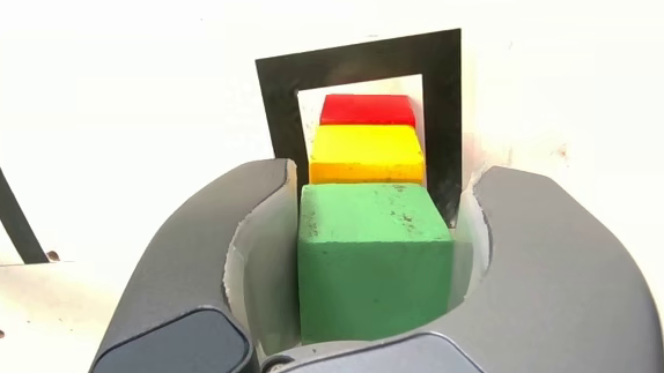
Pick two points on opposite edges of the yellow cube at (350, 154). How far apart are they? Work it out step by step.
Actual size ≈ 3.8 cm
Edge pixels: (311, 154), (421, 154)
Size in the image = 421 − 311 = 110 px
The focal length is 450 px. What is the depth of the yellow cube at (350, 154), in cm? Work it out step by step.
Depth = focal length × actual size / size in the image = 450 × 3.8 / 110 = 15.5 cm
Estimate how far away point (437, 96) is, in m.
0.22
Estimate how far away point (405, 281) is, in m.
0.11
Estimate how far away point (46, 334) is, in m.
0.34
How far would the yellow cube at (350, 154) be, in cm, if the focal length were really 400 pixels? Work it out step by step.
Depth = focal length × actual size / size in the image = 400 × 3.8 / 110 = 13.8 cm
